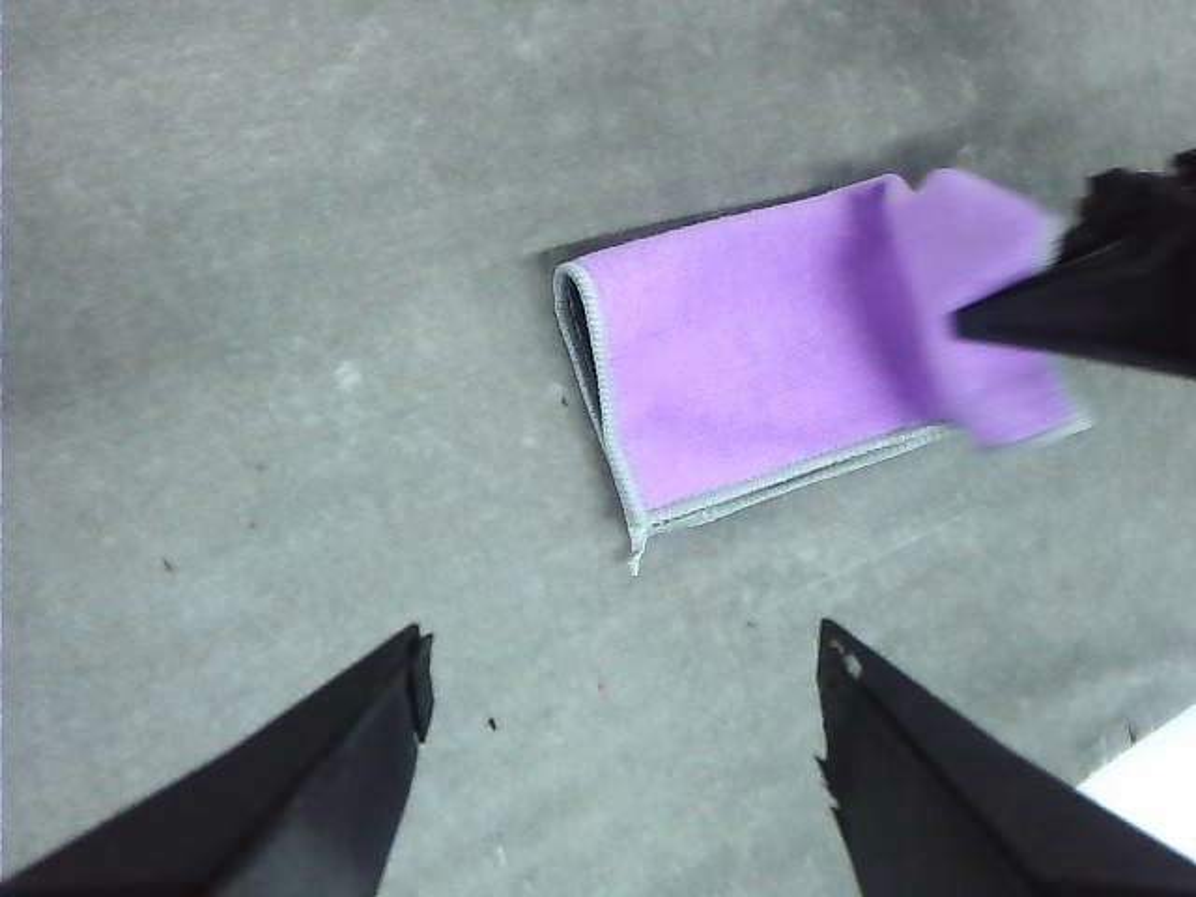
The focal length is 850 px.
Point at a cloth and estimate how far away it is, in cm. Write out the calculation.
Position in the image: (770, 350)
Edge pixels: (785, 203), (865, 464)
Apparent span = sqrt((865 - 785)^2 + (464 - 203)^2) = 273 px
Physical span ≈ 11.7 cm
Depth = focal length * physical span / apparent span = 850 * 11.7 / 273 = 36.4 cm
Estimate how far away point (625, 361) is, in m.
0.32
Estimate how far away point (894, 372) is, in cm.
37.3
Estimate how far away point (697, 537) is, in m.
0.35
